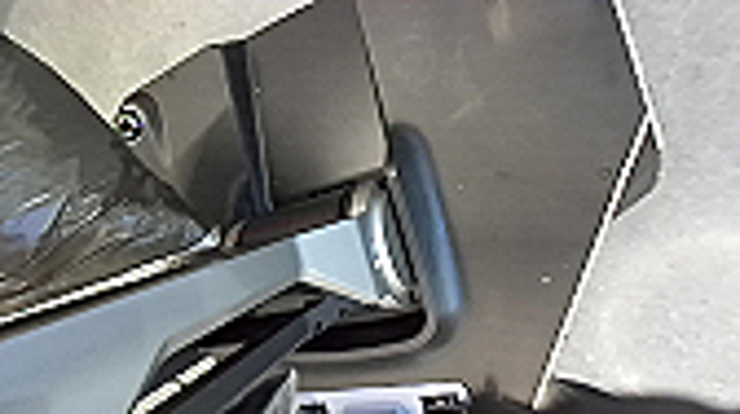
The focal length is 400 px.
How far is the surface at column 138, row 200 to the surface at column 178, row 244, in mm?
around 54 millimetres
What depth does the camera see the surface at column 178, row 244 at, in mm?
around 341 millimetres
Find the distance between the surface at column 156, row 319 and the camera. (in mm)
around 184 millimetres
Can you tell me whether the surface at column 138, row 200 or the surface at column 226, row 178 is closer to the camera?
the surface at column 138, row 200
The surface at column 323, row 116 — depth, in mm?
around 491 millimetres
